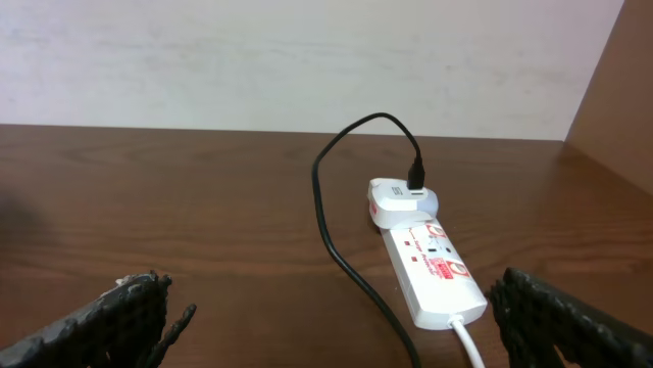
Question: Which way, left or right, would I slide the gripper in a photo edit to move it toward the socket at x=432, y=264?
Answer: right

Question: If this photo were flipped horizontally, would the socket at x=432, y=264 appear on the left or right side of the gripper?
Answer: left

